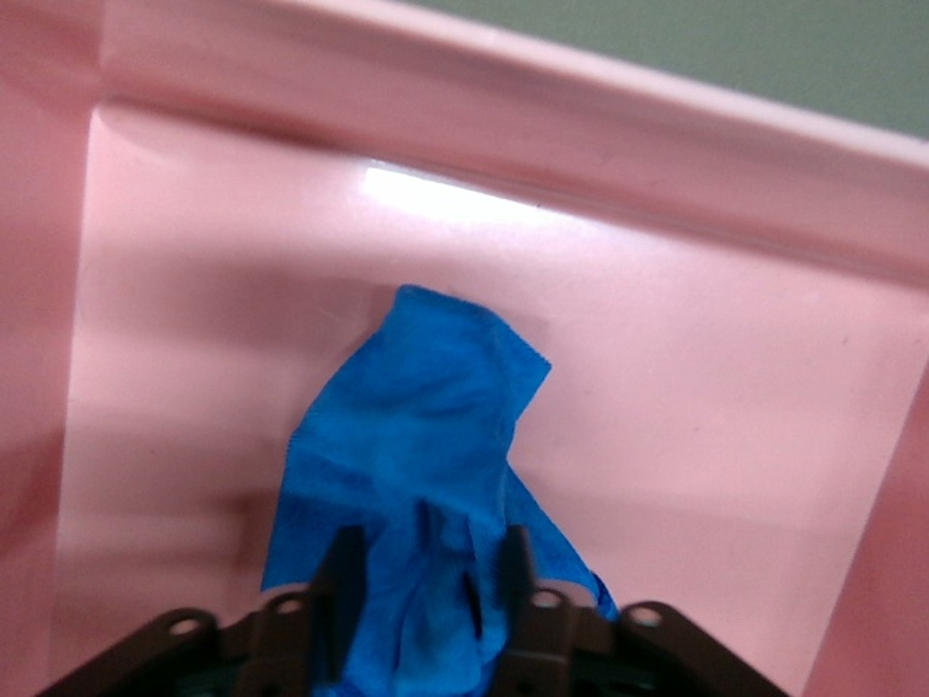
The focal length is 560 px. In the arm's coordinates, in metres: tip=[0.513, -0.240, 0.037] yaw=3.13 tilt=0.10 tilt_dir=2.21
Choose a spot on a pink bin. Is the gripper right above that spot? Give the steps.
Pink bin: at (230, 173)
Going straight down, the gripper lands at: (431, 555)
Gap right in the image ≈ -0.060 m
Gap up in the image ≈ 0.111 m
Image right, in the arm's axes = (cos(yaw), sin(yaw)) = (cos(3.13), sin(3.13)) = (-1.000, 0.012)
Image up, in the arm's axes = (-sin(yaw), cos(yaw)) = (-0.012, -1.000)
Move = gap right × image right + gap up × image up = -0.060 × (-1.000, 0.012) + 0.111 × (-0.012, -1.000) = (0.059, -0.112) m
New position = tip + move = (0.513, -0.240) + (0.059, -0.112) = (0.572, -0.352) m
Length of the move = √(0.059² + (-0.112)²) = 0.127 m
Lined up (within 0.02 m)? 0.127 ≥ 0.02, so no
